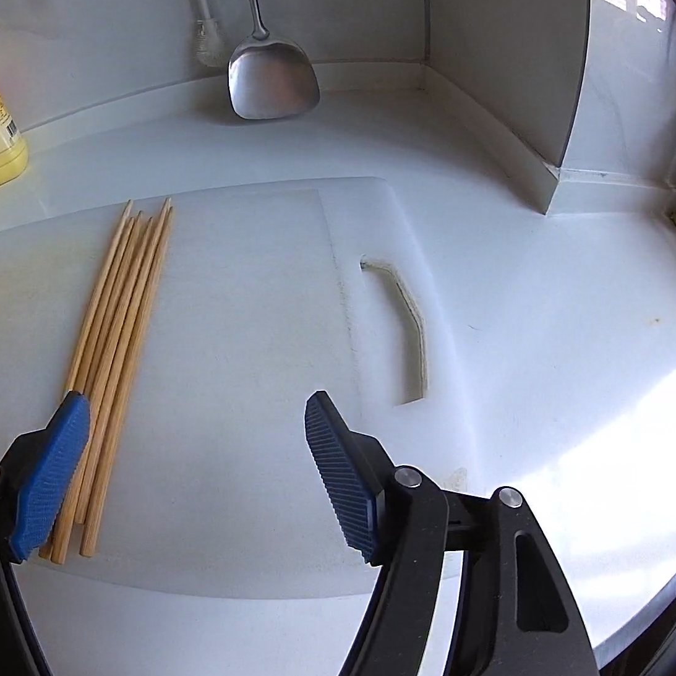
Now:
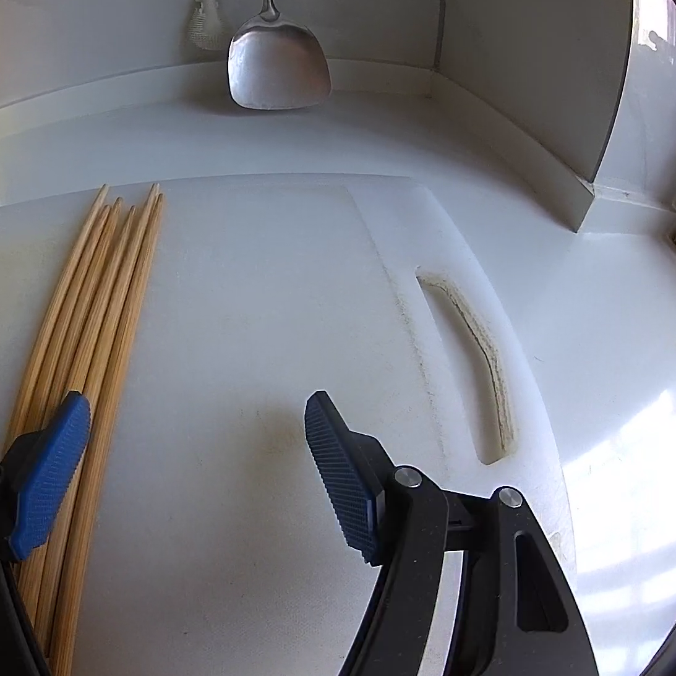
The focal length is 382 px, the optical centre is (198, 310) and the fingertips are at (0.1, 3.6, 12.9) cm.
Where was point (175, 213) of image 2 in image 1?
[182, 223]
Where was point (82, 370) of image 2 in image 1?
[107, 365]
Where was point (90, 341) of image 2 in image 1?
[114, 339]
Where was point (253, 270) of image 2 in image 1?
[235, 266]
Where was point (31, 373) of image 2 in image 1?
[74, 365]
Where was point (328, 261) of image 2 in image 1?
[291, 254]
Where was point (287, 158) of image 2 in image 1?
[276, 165]
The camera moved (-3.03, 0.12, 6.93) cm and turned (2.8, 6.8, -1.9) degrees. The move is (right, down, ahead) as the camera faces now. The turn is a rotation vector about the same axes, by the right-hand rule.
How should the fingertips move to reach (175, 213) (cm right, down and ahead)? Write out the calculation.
Same point in image 1: (182, 223)
Lens distortion: small
With the camera's turn undone = (182, 223) rotated by (-2.8, -6.8, 1.9) degrees = (139, 240)
Shift in x = 139 − 175 = -36 px
Pixels from centre = 139 − 198 = -59 px
Depth = (focal length × move right − pixels from centre × move ahead) ÷ shift = (382 × (-3.03) − (-59) × 6.93) ÷ (-36) = (-1157.46 − (-408.87)) ÷ (-36) = -748.59 ÷ (-36) = 20.8 cm
Right of the camera = (x − centre x) × depth ÷ focal length = (175 − 198) × 20.8 ÷ 382 = -1.3 cm
Down from the camera = (y − centre y) × depth ÷ focal length = (213 − 310) × 20.8 ÷ 382 = -5.3 cm
Offset = (right, down, depth) − fingertips = (-1.3, -5.3, 20.8) − (0.1, 3.6, 12.9) = (-1.4, -8.9, 7.9) cm
If I closed now, would that point be between the fingertips? no
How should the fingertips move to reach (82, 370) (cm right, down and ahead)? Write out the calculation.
Same point in image 1: (107, 365)
Lens distortion: too large to triangulate
Depth ≈ 14.1 cm
Right of the camera ≈ -4.5 cm
Down from the camera ≈ 2.3 cm
Offset = (right, down, depth) − fingertips = (-4.5, 2.3, 14.1) − (0.1, 3.6, 12.9) = (-4.6, -1.3, 1.2) cm
If I closed now, would that point be between the fingertips? maybe
